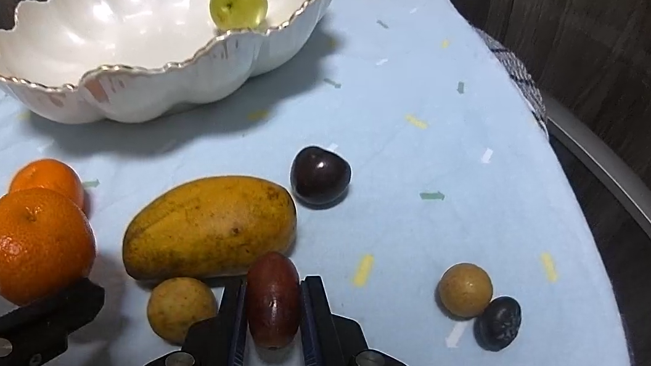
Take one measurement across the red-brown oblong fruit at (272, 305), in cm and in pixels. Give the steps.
Actual span ≈ 3.2 cm
Endpoints: (271, 251), (274, 349)
Span in the image = √((274 - 271)² + (349 - 251)²) = 98 px
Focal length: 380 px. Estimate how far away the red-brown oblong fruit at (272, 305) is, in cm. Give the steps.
Distance from the camera = focal length · actual span / span in the image = 380 · 3.2 / 98 = 12.4 cm
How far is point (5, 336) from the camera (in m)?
0.084
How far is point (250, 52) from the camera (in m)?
0.191
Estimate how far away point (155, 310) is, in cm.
13.4
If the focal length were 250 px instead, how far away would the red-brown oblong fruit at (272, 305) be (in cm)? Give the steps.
Distance from the camera = focal length · actual span / span in the image = 250 · 3.2 / 98 = 8.2 cm
